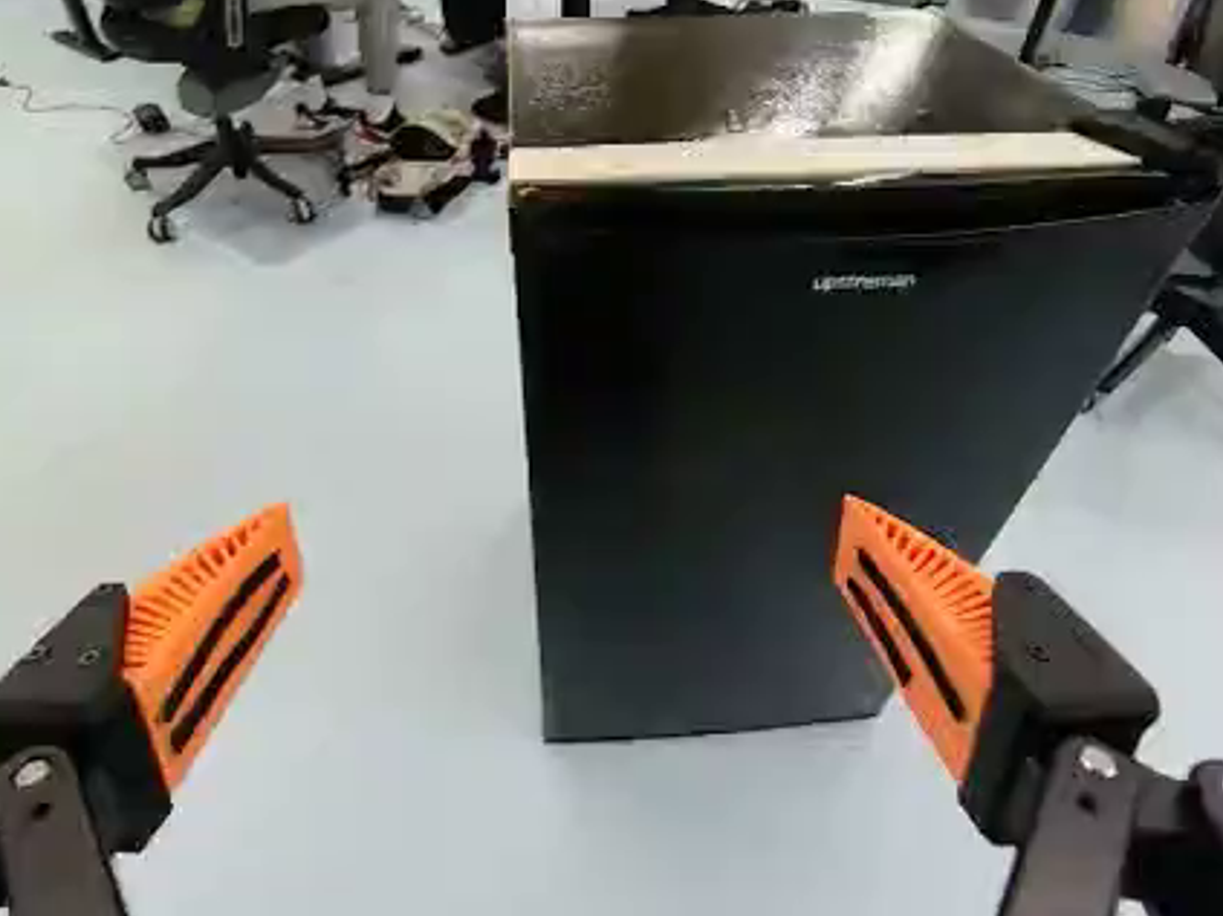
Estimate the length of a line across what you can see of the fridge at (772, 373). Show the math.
Real span ~ 45.1 cm
Edges: (521, 383), (1110, 360)
Apparent span = sqrt((1110 - 521)**2 + (383 - 360)**2) = 589 px
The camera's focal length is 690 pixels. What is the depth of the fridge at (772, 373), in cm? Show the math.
Distance = focal length * real span / apparent span = 690 * 45.1 / 589 = 52.8 cm
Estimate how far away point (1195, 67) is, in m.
1.23
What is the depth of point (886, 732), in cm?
93.0
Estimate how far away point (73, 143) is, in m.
2.44
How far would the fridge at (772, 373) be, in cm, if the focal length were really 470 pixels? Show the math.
Distance = focal length * real span / apparent span = 470 * 45.1 / 589 = 36.0 cm
